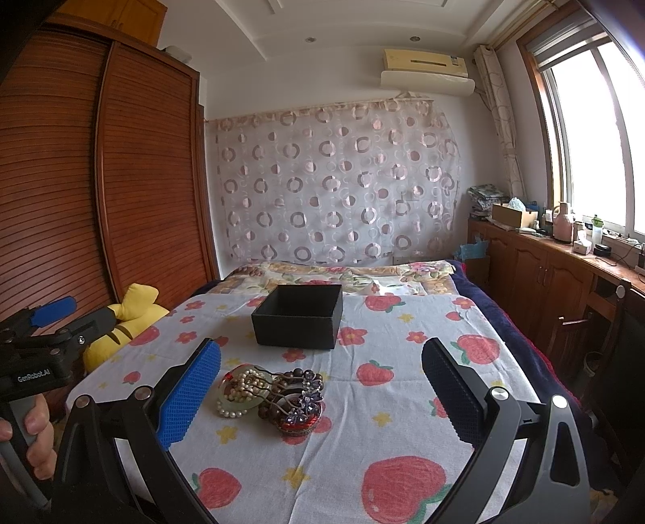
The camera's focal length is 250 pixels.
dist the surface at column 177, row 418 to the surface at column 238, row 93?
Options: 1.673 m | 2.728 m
2.728 m
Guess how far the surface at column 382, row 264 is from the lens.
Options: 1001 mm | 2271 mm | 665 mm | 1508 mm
2271 mm
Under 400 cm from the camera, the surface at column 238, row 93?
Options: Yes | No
Yes
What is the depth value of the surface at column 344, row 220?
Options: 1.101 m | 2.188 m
2.188 m
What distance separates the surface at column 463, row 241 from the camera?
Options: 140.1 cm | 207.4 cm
207.4 cm
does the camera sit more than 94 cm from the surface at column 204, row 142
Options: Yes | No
Yes
